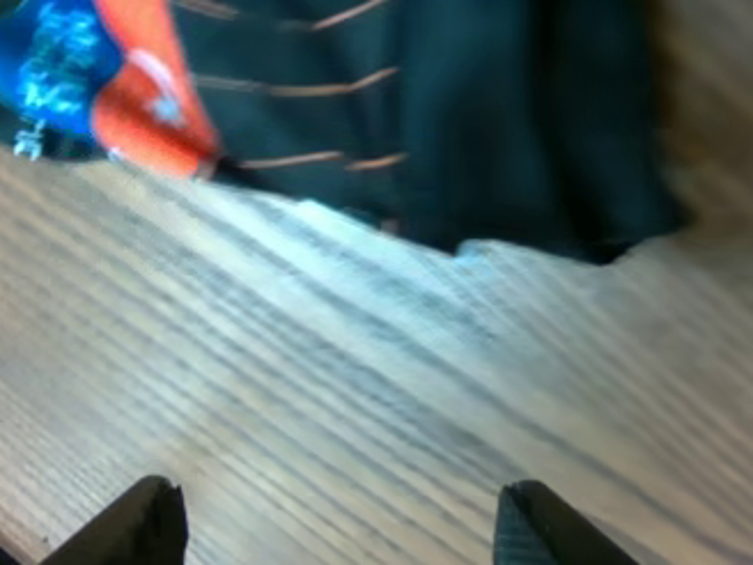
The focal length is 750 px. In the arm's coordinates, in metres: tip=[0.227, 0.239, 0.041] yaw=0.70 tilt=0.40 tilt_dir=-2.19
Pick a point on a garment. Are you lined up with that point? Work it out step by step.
Garment: at (327, 21)
Where the gripper would land: (445, 305)
Error right in the picture ≈ -0.015 m
Error up in the picture ≈ 0.053 m
Picture right, in the arm's axes = (cos(yaw), sin(yaw)) = (cos(0.70), sin(0.70)) = (0.765, 0.644)
Picture up, in the arm's axes = (-sin(yaw), cos(yaw)) = (-0.644, 0.765)
Move = error right · picture right + error up · picture up = -0.015 · (0.765, 0.644) + 0.053 · (-0.644, 0.765) = (-0.046, 0.031) m
Goal = tip + move = (0.227, 0.239) + (-0.046, 0.031) = (0.181, 0.270) m
Distance to move = √((-0.046)² + 0.031²) = 0.055 m
Lined up (within 0.02 m)? 0.055 ≥ 0.02, so no
